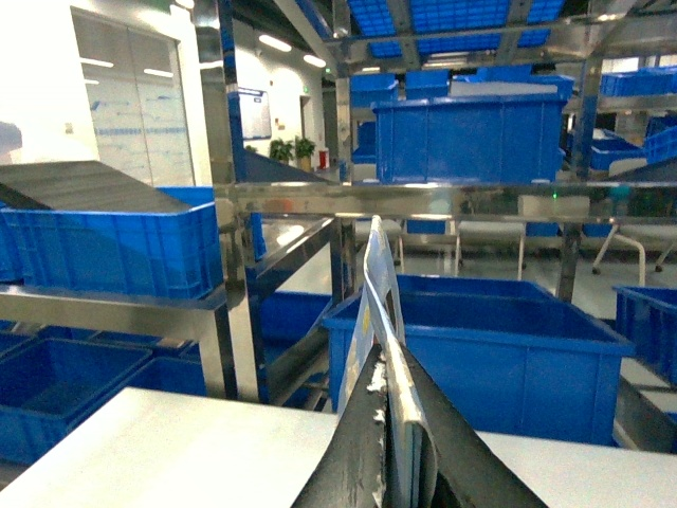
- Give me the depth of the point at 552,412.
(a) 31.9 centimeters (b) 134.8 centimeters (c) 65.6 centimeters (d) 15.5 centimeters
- (c)
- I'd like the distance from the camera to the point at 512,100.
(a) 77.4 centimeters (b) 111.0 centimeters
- (a)
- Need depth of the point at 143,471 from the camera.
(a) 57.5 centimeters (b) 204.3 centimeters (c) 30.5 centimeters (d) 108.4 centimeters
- (a)
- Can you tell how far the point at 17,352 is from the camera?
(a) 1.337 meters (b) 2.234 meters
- (a)
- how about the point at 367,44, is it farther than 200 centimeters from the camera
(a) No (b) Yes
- (a)
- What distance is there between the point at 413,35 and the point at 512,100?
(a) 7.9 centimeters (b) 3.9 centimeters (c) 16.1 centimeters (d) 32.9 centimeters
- (d)
